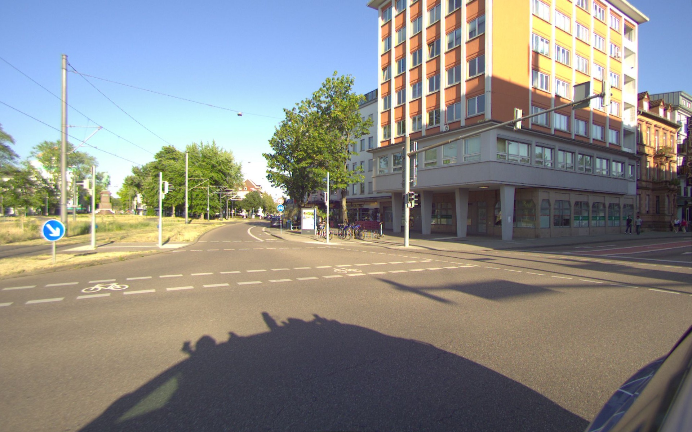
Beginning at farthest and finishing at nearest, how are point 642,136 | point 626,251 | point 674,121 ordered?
point 674,121 > point 642,136 > point 626,251

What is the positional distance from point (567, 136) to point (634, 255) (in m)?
17.0

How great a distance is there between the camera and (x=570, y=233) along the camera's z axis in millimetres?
31085

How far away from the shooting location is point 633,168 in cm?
3875

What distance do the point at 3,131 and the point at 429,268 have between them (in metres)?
101

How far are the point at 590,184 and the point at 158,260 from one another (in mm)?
35150

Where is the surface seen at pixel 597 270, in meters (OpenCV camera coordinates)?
(7.38, 1.64, 10.32)

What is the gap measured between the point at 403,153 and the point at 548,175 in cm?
1390

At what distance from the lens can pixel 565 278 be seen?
8.88 metres

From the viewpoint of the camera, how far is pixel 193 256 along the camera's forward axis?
13.0 meters

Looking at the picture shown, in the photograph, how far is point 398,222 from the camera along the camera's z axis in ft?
121

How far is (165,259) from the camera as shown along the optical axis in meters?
12.2

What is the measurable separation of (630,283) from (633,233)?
105 ft

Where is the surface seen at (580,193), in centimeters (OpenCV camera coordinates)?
(2147, -162, 3207)

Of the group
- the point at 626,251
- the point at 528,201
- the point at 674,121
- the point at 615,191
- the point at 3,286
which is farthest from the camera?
the point at 674,121

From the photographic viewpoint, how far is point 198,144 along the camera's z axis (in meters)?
73.0

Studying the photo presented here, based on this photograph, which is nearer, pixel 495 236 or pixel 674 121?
pixel 495 236

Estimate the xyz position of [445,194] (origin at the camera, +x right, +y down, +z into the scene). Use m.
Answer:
(10.76, -1.76, 36.86)

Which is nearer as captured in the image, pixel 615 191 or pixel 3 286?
pixel 3 286

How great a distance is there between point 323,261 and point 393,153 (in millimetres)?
23666

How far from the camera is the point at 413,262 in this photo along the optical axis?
39.1 feet

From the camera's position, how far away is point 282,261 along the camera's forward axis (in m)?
11.7

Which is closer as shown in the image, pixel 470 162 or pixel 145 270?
pixel 145 270
